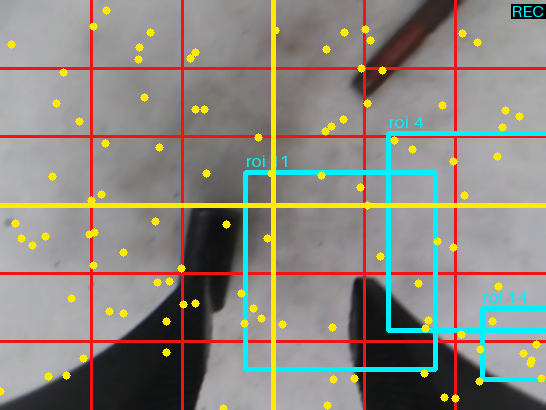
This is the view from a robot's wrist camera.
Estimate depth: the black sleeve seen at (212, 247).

146 millimeters or so.

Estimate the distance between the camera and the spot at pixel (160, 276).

The depth is 160 millimeters.

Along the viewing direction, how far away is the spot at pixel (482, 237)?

162 millimeters, roughly.

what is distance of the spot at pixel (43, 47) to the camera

Roughly 148 millimeters.

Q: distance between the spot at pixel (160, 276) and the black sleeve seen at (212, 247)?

They're about 29 millimeters apart.

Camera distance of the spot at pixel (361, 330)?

The spot at pixel (361, 330) sits about 115 millimeters away.

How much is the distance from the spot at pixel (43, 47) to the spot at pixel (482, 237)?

Straight line: 175 millimeters.

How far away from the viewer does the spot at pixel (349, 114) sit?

Its depth is about 155 millimeters.

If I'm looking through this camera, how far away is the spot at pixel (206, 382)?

165 millimeters or so.

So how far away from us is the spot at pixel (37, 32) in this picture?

148 millimeters, roughly.

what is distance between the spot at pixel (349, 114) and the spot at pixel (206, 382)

Around 117 millimeters.

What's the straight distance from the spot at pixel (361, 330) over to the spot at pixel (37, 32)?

144 millimeters

